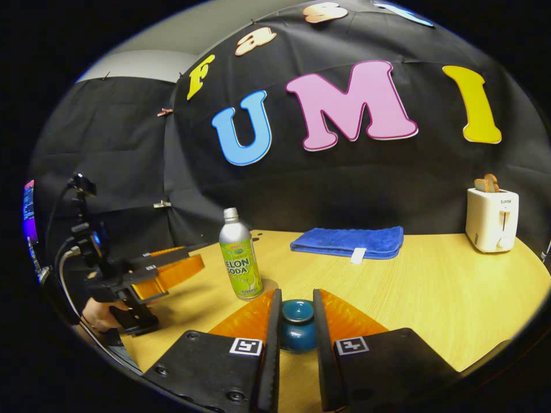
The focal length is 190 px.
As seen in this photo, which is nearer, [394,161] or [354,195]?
[394,161]

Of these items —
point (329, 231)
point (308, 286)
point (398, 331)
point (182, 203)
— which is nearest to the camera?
point (398, 331)

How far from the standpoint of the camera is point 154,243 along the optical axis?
3.031 feet

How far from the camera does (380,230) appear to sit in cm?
55.9

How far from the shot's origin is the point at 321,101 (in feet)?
1.735

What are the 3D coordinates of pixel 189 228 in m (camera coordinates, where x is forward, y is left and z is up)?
(1.094, 0.559, -0.155)

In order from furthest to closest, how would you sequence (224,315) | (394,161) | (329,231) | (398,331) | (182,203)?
(182,203) > (329,231) > (394,161) > (224,315) > (398,331)

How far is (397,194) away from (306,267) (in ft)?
1.266

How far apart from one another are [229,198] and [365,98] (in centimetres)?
80.8

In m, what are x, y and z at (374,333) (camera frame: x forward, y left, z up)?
(0.062, -0.048, -0.074)

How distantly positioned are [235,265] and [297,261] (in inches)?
9.41

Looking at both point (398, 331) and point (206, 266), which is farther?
point (206, 266)

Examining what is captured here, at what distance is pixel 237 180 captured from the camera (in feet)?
2.902

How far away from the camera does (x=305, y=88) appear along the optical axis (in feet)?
1.779

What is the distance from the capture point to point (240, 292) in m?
0.336

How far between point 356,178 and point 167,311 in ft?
2.281

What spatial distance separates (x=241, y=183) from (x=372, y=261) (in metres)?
0.691

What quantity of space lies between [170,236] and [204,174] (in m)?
0.512

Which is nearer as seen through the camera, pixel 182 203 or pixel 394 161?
pixel 394 161

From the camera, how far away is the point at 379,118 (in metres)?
0.436

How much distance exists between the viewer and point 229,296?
14.33 inches

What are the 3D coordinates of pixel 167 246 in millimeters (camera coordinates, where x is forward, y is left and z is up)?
(1013, 699, -278)

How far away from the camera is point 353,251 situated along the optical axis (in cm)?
47.4
